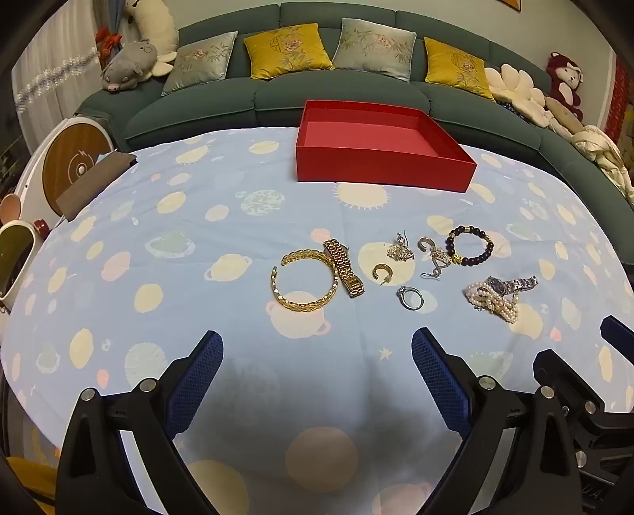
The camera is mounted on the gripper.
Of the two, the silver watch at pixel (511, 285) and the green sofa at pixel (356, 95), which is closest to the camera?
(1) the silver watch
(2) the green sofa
1
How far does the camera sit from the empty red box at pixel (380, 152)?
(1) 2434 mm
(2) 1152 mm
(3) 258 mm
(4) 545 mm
3
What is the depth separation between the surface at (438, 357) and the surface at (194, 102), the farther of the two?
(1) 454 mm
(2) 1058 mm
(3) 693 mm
3
